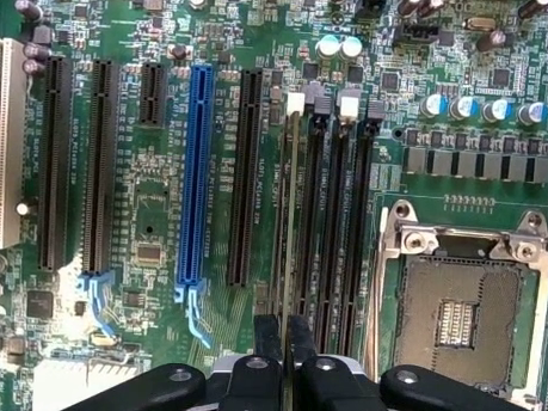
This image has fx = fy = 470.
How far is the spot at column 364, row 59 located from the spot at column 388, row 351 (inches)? Around 4.9 in, point to point.
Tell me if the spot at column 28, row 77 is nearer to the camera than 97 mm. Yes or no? no
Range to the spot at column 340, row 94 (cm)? Approximately 18.7 cm.
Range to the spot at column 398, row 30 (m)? 0.191 m from the camera.
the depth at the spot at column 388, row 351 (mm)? I'd estimate 208 mm.
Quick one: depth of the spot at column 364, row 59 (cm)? Its depth is about 19.7 cm.
